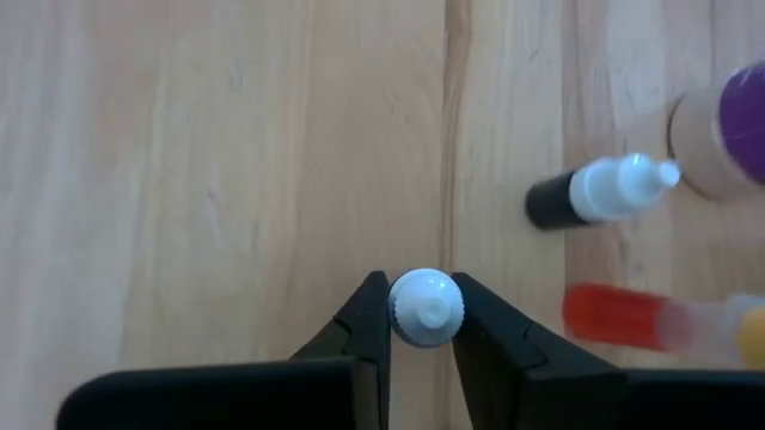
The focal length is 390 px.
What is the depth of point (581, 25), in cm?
15.1
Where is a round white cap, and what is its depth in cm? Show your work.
Location: (426, 305)
Edges: (426, 269), (426, 346)
Apparent span = 346 - 269 = 77 px
True span ≈ 1.7 cm
Distance = focal length · true span / apparent span = 390 · 1.7 / 77 = 8.6 cm
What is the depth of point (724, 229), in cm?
15.3
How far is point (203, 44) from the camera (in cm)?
12.2
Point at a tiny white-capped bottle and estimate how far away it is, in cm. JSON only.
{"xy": [606, 191], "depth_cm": 10.3}
